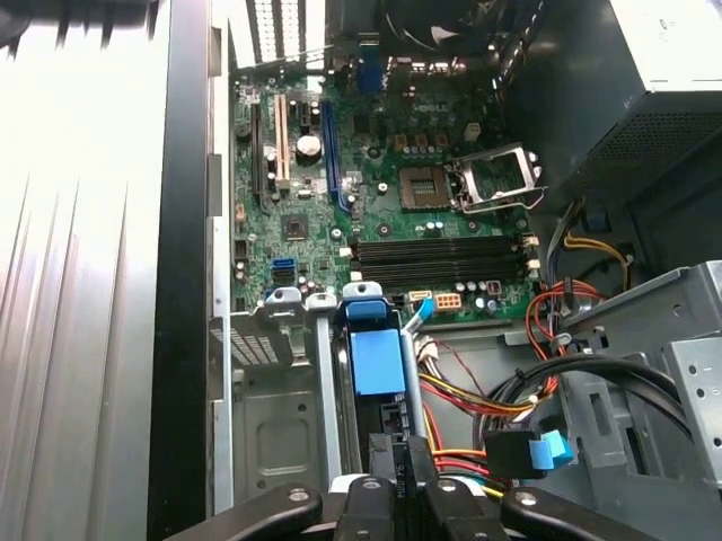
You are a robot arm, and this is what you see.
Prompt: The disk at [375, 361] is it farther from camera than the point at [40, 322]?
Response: no

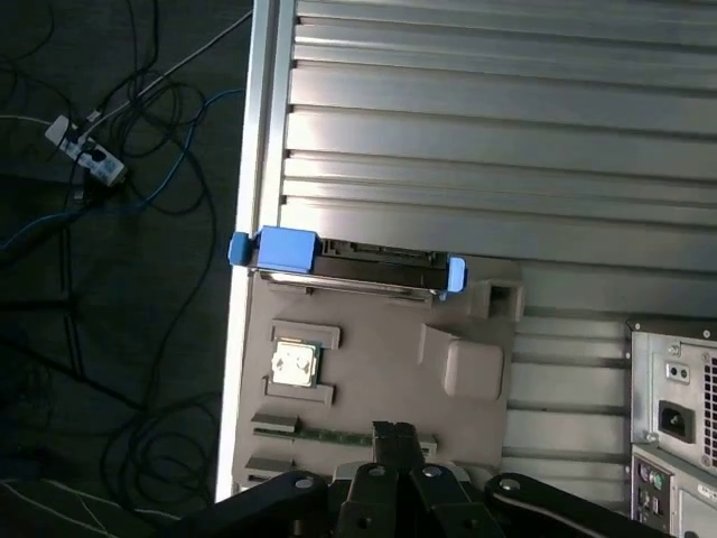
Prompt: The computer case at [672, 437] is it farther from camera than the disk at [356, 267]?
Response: yes

